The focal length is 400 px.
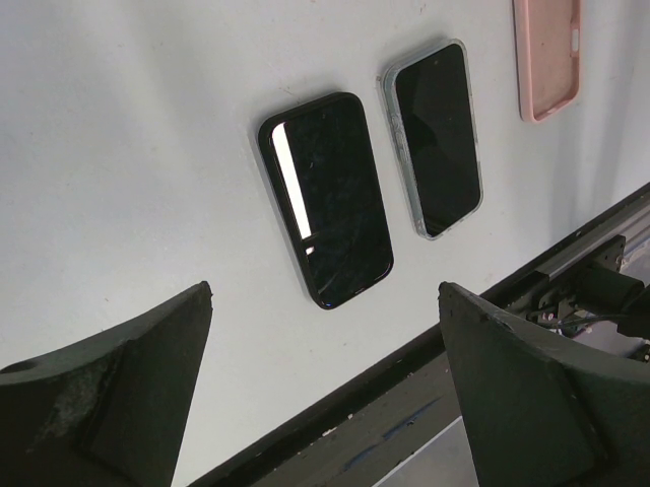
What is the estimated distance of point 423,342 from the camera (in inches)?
16.25

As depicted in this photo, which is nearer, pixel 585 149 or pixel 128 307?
pixel 128 307

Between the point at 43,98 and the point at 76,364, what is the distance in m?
0.168

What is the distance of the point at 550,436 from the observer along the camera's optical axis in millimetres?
75

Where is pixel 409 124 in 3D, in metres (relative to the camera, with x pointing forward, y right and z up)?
(0.293, 0.060, 0.091)

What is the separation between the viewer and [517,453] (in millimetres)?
88

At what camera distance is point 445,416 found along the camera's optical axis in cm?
47.3

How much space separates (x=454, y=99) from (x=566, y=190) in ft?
0.782

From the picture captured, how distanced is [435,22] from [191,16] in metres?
0.176

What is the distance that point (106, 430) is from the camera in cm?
7.9

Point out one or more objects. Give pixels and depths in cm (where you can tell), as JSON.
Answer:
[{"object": "black phone", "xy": [325, 198], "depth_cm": 27.6}, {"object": "clear case", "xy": [439, 137]}]

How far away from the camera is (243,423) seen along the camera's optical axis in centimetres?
31.9

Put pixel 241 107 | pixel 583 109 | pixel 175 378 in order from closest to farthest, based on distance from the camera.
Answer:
pixel 175 378 < pixel 241 107 < pixel 583 109

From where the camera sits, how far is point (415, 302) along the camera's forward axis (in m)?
0.381

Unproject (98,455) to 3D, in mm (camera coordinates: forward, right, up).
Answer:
(77, -45, -41)

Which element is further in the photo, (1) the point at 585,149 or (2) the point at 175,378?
(1) the point at 585,149

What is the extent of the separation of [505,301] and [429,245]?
172mm

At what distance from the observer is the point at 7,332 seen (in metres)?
0.210
